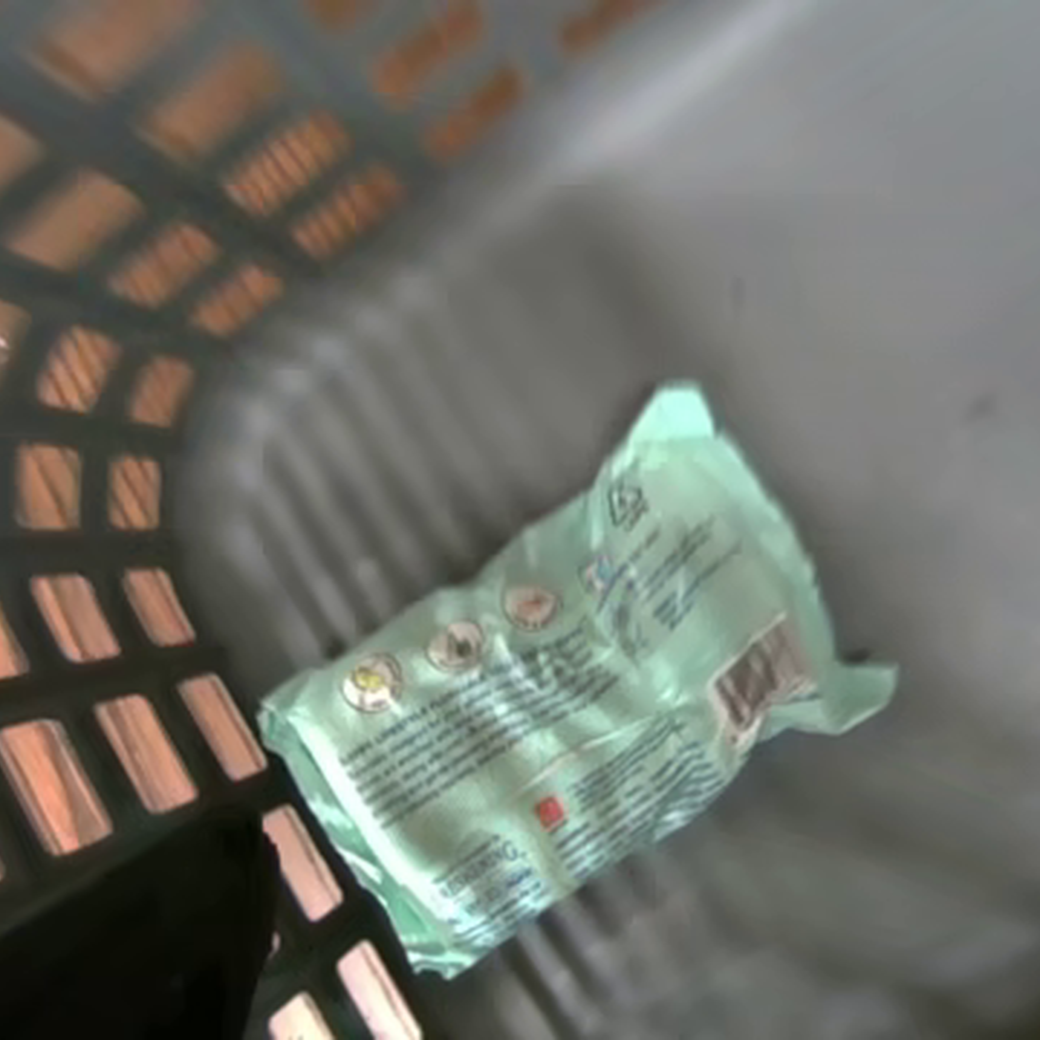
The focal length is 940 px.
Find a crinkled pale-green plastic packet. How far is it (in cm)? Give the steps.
Pixel: (533, 726)
Endpoints: (341, 849), (793, 533)
Size in pixels = √((793 − 341)² + (849 − 533)²) = 552 px
Actual size ≈ 11.9 cm
Depth = focal length × actual size / size in pixels = 940 × 11.9 / 552 = 20.3 cm
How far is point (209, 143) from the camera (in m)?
0.178
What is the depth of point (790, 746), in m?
0.219
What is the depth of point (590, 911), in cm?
22.6
